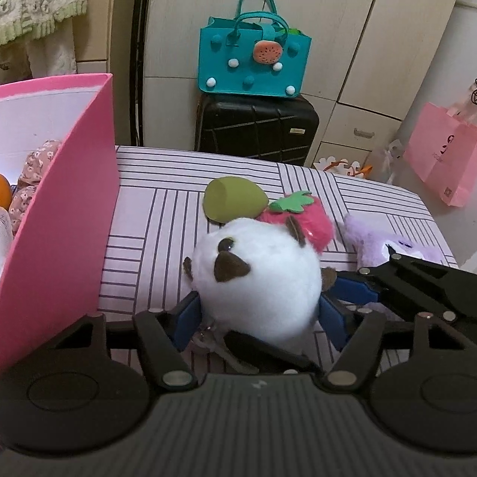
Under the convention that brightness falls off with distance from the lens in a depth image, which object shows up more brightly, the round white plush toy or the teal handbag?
the round white plush toy
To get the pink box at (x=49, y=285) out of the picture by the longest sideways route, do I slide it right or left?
right
